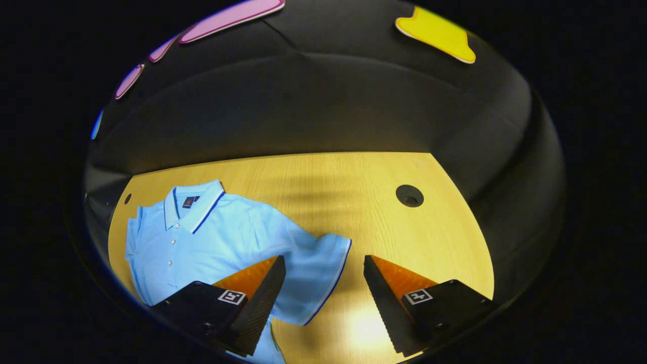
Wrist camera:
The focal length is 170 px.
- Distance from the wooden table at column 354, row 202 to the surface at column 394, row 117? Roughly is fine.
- Around 18 centimetres, point to point.
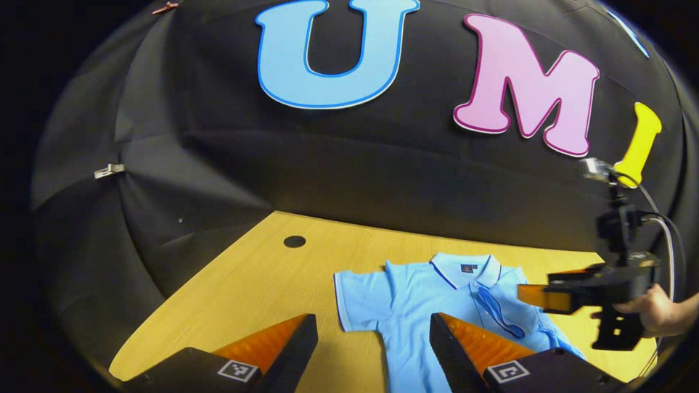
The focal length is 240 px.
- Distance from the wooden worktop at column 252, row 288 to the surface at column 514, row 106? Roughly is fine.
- Around 62 centimetres, point to point.
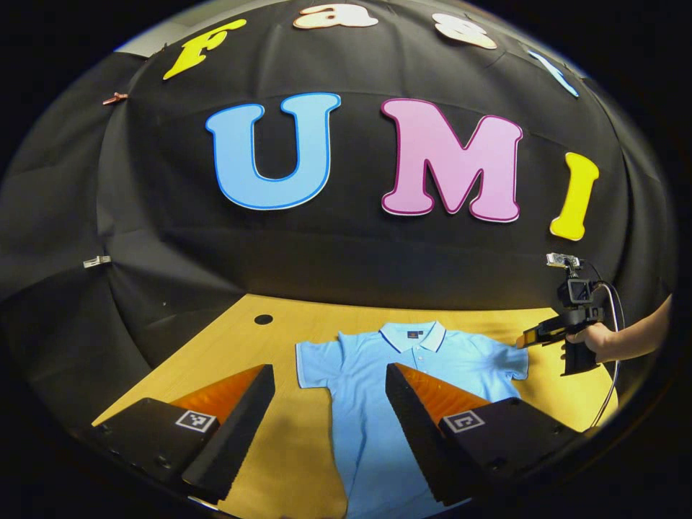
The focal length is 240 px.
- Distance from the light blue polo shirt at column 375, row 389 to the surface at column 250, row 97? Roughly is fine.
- Around 77 centimetres, point to point.
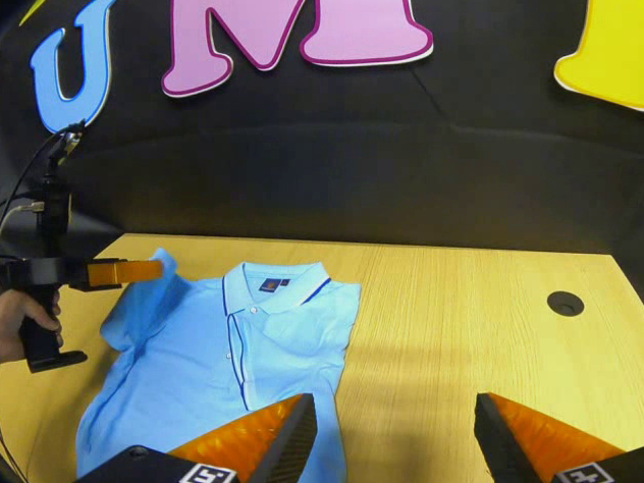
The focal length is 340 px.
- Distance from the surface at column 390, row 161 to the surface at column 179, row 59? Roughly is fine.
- Around 34 centimetres, point to point.
